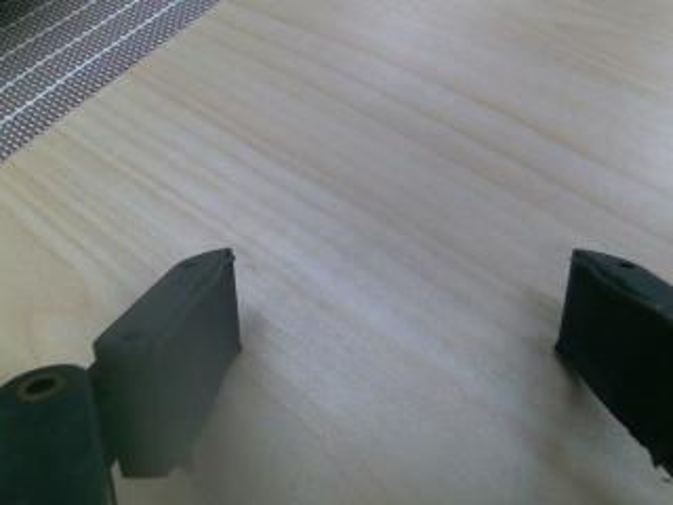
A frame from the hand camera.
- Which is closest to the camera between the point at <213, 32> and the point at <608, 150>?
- Of the point at <213, 32> and the point at <608, 150>, nearest the camera position is the point at <608, 150>.
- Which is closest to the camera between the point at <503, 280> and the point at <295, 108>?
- Of the point at <503, 280> and the point at <295, 108>, nearest the camera position is the point at <503, 280>.
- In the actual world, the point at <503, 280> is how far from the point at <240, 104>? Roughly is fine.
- The Euclidean distance from the point at <503, 280> to the point at <240, 104> measures 0.09 m.
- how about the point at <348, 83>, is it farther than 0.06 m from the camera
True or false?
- true
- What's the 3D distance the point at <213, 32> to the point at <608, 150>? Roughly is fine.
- The point at <213, 32> and the point at <608, 150> are 0.13 m apart.
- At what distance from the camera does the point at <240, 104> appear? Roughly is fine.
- The camera sees the point at <240, 104> at a depth of 0.14 m.
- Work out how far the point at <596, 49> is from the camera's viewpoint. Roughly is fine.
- The point at <596, 49> is at a depth of 0.15 m.
